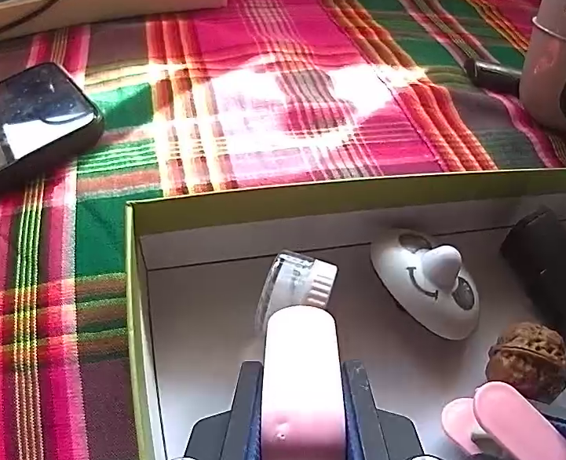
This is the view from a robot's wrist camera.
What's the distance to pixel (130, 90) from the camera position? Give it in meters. The estimated depth of pixel (130, 90) from the camera is 0.230 meters.
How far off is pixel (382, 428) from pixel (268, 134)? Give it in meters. The actual distance between pixel (268, 134) and pixel (382, 428) is close to 0.154 meters.
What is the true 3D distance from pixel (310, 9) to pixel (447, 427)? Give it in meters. From pixel (310, 9) to pixel (447, 427) it is 0.279 meters.
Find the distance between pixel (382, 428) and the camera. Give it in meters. Pixel (382, 428) is at a depth of 0.091 meters.
